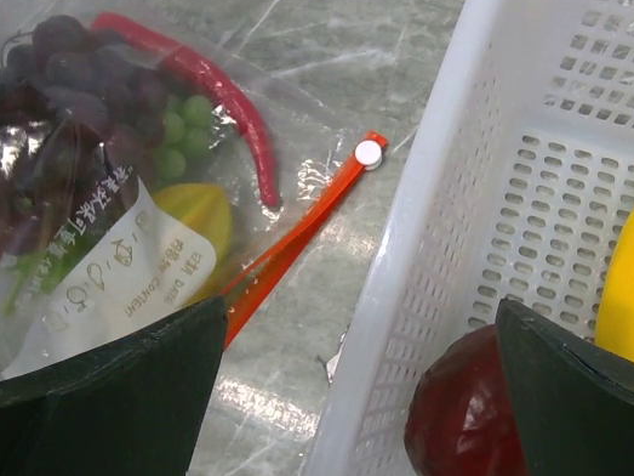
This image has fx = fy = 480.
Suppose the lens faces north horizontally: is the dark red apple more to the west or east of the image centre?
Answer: east
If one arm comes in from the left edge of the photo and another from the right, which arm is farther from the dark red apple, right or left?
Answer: left
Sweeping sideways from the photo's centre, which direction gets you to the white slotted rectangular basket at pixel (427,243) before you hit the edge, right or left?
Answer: right
